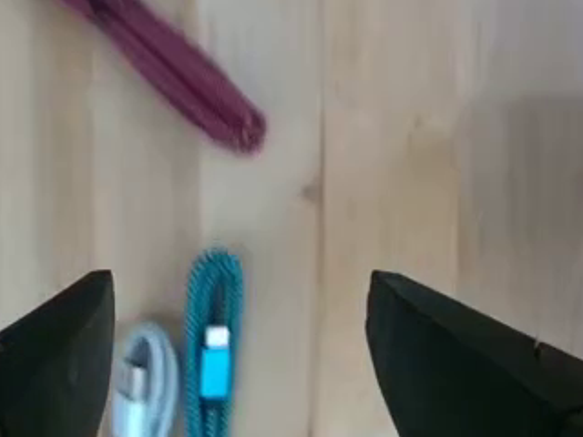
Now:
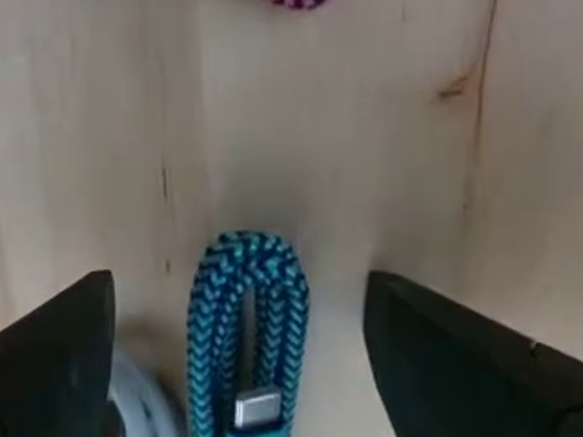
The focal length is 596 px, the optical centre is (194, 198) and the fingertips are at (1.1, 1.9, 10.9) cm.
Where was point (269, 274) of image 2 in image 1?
[226, 269]
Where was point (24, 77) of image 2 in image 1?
[118, 184]
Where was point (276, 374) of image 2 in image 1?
[228, 320]
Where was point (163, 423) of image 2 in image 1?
[169, 351]
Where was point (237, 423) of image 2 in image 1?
[207, 344]
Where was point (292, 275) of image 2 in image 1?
[236, 269]
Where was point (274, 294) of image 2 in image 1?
[228, 278]
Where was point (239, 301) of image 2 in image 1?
[215, 286]
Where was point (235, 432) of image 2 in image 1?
[207, 349]
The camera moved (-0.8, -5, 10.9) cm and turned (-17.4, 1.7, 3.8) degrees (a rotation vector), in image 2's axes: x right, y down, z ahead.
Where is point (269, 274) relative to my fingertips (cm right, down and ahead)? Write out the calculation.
In image 1: (226, 269)
Lens distortion: small
With the camera's turn undone = (226, 269) rotated by (17.4, -1.7, -3.8) degrees = (207, 85)
Disparity in y = 85 - 274 = -189 px
Pixels from centre = 85 - 198 = -113 px
Depth = (focal length · move down - pixels from centre · move ahead) / disparity = (596 · (-5) - (-113) · 10.9) / (-189) = (-2980 - (-1231.7)) / (-189) = -1748.3 / (-189) = 9.3 cm
Right of the camera = (x - centre x) · depth / focal length = (269 - 194) · 9.3 / 596 = 1.2 cm
Down from the camera = (y - centre y) · depth / focal length = (274 - 198) · 9.3 / 596 = 1.2 cm
From the fingertips = (right, down, depth) - fingertips = (1.2, 1.2, 9.3) - (1.1, 1.9, 10.9) = (0.1, -0.7, -1.6) cm
Between the fingers? maybe
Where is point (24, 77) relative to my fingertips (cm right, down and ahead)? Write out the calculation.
In image 1: (118, 184)
Lens distortion: small
With the camera's turn undone = (118, 184) rotated by (17.4, -1.7, -3.8) degrees = (88, 2)
Disparity in y = 2 - 77 = -75 px
Pixels from centre = 2 - 198 = -196 px
Depth = (focal length · move down - pixels from centre · move ahead) / disparity = (596 · (-5) - (-196) · 10.9) / (-75) = (-2980 - (-2136.4)) / (-75) = -843.6 / (-75) = 11.2 cm
Right of the camera = (x - centre x) · depth / focal length = (24 - 194) · 11.2 / 596 = -3.2 cm
Down from the camera = (y - centre y) · depth / focal length = (77 - 198) · 11.2 / 596 = -2.3 cm
From the fingertips = (right, down, depth) - fingertips = (-3.2, -2.3, 11.2) - (1.1, 1.9, 10.9) = (-4.3, -4.2, 0.3) cm
Between the fingers? no
